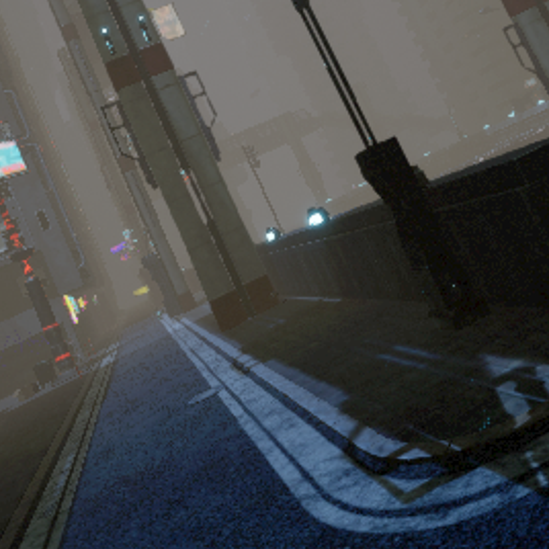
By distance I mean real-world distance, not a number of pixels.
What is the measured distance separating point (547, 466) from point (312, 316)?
11970 millimetres

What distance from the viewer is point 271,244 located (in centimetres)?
2373

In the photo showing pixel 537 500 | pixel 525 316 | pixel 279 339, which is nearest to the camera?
pixel 537 500

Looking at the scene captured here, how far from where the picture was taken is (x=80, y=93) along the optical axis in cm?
6188

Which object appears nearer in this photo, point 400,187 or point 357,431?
point 357,431

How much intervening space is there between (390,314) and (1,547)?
7544 mm

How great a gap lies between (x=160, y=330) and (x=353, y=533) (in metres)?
30.2

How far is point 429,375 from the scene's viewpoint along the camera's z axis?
28.9ft

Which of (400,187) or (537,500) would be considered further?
(400,187)

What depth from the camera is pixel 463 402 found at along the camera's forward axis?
7476 mm

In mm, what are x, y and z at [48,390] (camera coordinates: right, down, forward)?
(-10331, 4935, 31403)

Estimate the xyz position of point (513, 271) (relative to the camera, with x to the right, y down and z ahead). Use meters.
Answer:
(3.32, -0.13, 9.42)

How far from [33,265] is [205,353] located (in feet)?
87.6

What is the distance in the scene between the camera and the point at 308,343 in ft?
47.2

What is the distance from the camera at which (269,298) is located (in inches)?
889

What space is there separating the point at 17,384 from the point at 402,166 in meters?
35.0

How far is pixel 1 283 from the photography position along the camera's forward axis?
42303 millimetres

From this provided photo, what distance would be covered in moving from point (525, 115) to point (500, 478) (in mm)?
75314

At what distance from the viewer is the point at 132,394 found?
18.8 m

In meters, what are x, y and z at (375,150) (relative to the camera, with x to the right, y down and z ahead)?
(1.57, -1.95, 9.98)

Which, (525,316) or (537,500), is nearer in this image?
(537,500)

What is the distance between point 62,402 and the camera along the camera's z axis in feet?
79.0

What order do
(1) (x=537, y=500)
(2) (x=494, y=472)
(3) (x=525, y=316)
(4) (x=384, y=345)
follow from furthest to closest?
(4) (x=384, y=345)
(3) (x=525, y=316)
(2) (x=494, y=472)
(1) (x=537, y=500)
